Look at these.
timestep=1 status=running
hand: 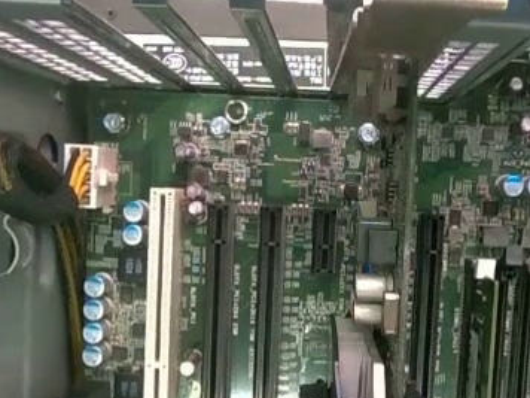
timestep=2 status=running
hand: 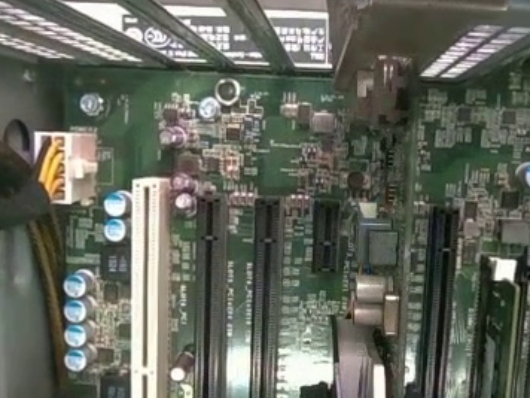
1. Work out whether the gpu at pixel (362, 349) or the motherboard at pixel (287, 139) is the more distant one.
The motherboard.
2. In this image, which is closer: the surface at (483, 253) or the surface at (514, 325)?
The surface at (514, 325).
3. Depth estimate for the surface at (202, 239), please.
210 mm.
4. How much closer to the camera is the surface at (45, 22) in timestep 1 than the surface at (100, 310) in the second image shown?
74 mm.
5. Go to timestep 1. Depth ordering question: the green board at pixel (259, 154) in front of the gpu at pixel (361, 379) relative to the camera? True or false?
False.
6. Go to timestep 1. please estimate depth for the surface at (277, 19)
135 mm.
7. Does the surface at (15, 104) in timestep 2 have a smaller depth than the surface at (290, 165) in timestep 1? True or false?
True.
